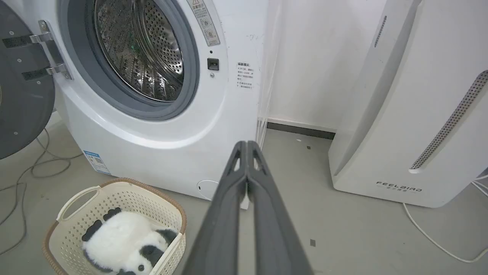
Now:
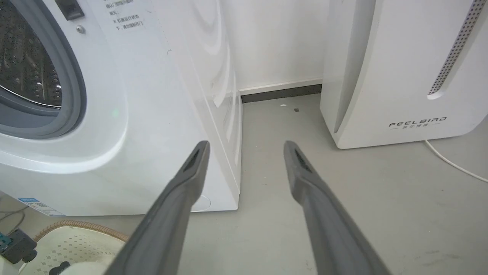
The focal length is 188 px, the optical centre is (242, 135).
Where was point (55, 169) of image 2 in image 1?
[135, 140]
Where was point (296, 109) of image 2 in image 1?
[308, 146]
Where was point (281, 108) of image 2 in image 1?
[296, 142]
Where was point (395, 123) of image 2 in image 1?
[382, 182]
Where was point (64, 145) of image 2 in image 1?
[151, 127]
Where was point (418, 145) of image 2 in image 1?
[397, 205]
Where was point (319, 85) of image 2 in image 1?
[333, 134]
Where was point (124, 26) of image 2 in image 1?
[241, 86]
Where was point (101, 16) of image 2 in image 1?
[232, 77]
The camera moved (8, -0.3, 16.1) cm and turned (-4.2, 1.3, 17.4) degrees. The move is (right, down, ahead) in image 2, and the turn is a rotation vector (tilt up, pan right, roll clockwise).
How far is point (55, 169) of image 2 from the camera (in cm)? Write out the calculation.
Same point in image 1: (135, 140)
Lens distortion: too large to triangulate
Depth by eye: about 38.3 cm
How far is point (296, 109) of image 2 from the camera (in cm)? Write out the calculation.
Same point in image 1: (308, 146)
Lens distortion: small
Without the rotation = (308, 146) rotated by (4.2, -1.3, -17.4) degrees = (302, 113)
Disparity in x = 302 - 296 = 6 px, too small to triangulate
Depth by eye: about 76.0 cm
